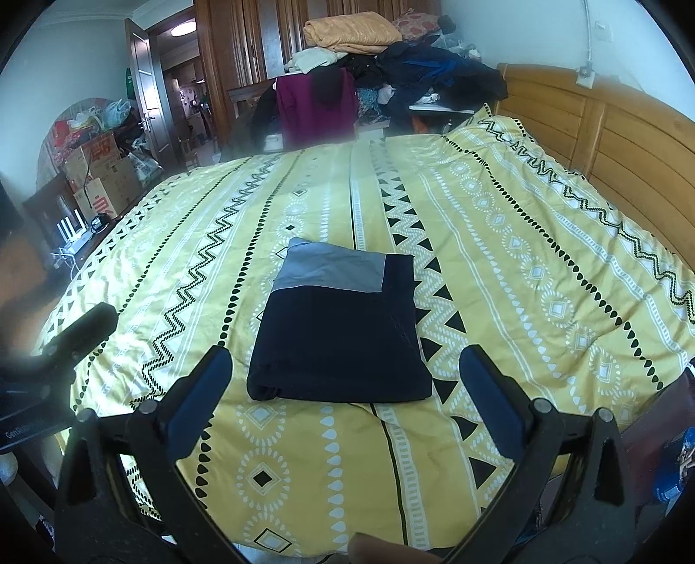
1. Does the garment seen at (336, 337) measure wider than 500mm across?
no
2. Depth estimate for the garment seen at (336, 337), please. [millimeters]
366mm from the camera.
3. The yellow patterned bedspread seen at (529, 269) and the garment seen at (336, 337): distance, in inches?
Somewhere around 16.4in.
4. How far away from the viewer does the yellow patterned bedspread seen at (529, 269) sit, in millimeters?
I'd say 454mm.
